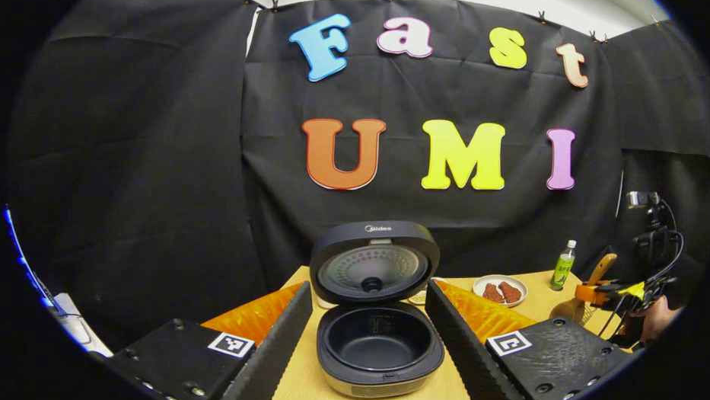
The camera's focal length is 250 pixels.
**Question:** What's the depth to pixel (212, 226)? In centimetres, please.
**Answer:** The camera is 78.2 centimetres from pixel (212, 226).

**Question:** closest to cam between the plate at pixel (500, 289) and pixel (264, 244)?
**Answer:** Closer: the plate at pixel (500, 289)

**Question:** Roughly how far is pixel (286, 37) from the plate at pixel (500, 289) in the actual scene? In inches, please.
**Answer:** 54.3 inches or so.

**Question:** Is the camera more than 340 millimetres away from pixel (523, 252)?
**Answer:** yes

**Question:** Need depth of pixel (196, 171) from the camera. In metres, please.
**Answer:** It's about 0.704 metres away.

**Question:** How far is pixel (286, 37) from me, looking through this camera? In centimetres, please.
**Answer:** Around 80.0 centimetres.

